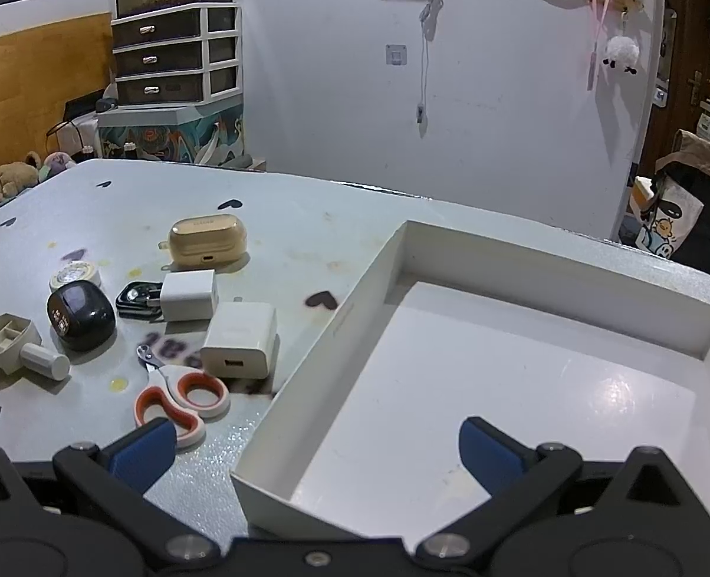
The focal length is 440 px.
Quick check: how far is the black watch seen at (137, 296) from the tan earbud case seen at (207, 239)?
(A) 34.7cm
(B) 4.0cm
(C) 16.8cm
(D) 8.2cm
(D) 8.2cm
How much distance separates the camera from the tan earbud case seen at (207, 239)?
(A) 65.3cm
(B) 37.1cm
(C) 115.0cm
(B) 37.1cm
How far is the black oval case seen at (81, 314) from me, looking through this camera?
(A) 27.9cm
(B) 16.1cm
(A) 27.9cm
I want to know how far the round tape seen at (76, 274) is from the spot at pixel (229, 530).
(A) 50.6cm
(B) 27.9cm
(B) 27.9cm
